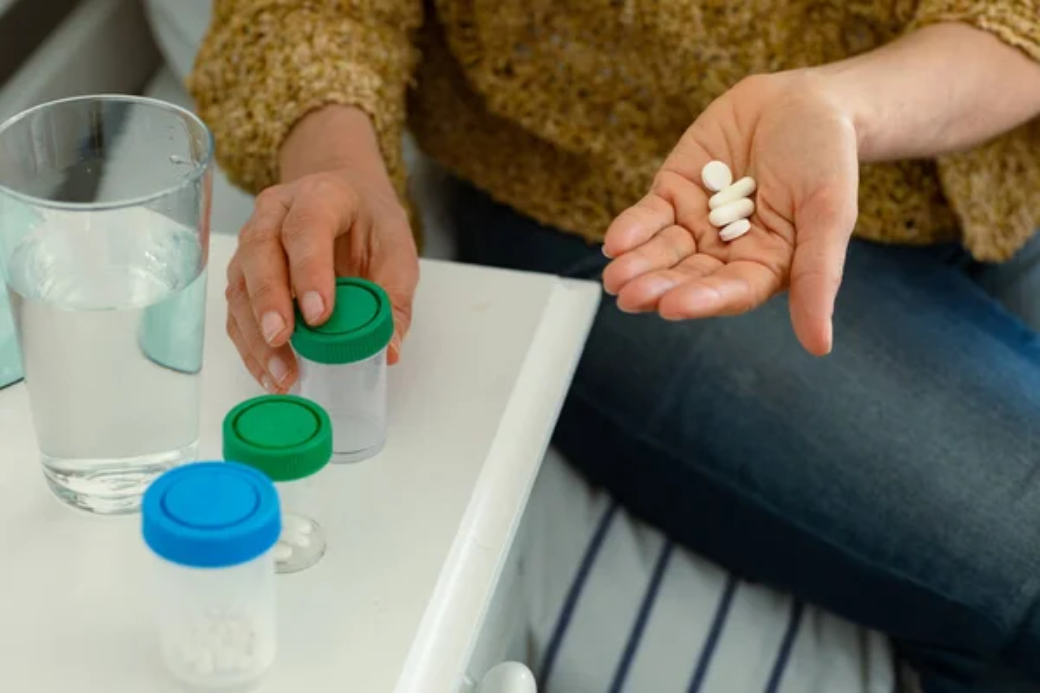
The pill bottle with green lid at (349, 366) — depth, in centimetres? ~89.9 cm
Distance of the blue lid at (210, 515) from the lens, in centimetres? ~74.2 cm
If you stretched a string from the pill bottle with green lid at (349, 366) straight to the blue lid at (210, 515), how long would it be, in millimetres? ~169 mm
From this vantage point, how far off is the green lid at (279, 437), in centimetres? ~79.7 cm
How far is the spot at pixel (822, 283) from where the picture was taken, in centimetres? ~89.7 cm
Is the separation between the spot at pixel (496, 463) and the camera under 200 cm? yes
